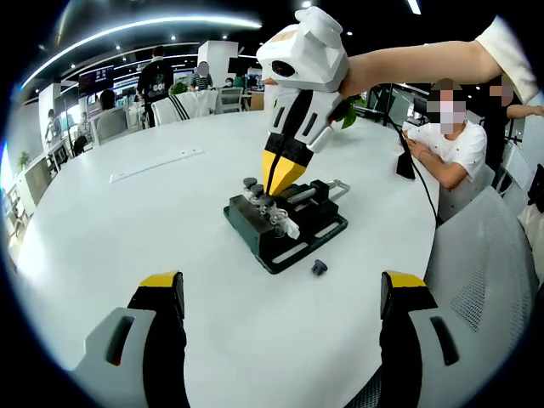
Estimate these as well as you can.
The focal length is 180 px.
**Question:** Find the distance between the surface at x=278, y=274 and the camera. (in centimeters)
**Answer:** 19.6 centimetres

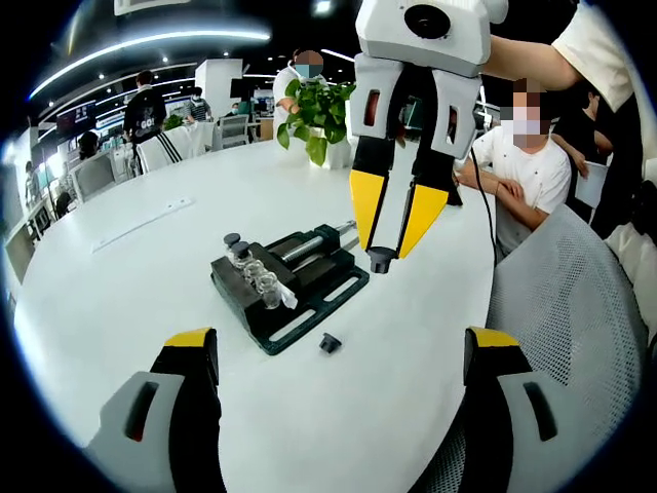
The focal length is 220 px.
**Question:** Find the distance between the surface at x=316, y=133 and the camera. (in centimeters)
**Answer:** 59.4 centimetres

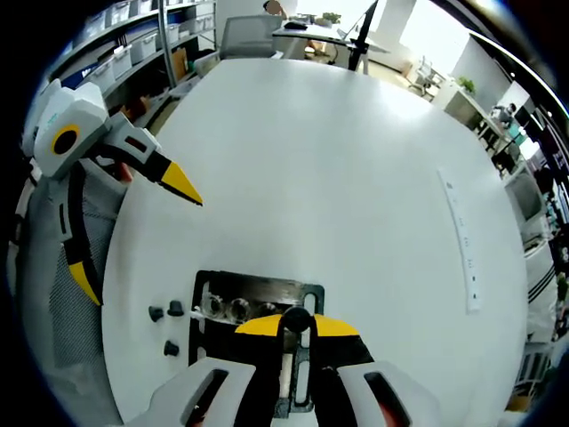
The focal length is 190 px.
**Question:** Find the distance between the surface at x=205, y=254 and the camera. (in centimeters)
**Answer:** 19.6 centimetres

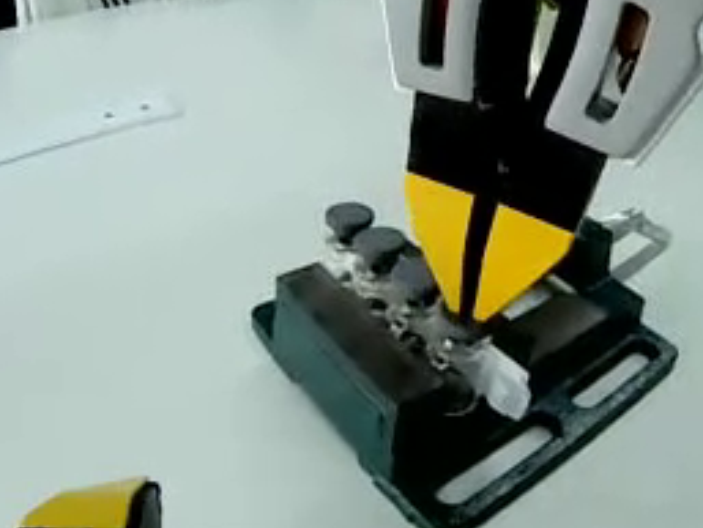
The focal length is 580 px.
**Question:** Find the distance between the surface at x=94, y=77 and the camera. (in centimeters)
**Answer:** 58.1 centimetres

